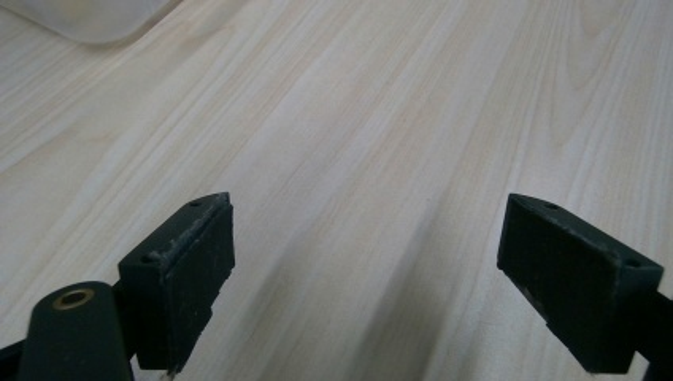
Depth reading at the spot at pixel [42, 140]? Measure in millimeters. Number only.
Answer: 141
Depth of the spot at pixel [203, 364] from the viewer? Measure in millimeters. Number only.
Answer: 109
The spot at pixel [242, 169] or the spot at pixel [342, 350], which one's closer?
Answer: spot at pixel [342, 350]
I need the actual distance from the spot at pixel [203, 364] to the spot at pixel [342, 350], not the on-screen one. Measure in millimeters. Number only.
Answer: 44
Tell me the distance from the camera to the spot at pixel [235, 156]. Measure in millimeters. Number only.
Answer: 142
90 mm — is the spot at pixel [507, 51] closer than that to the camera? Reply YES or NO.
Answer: NO
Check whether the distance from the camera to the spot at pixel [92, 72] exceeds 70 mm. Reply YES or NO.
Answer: YES
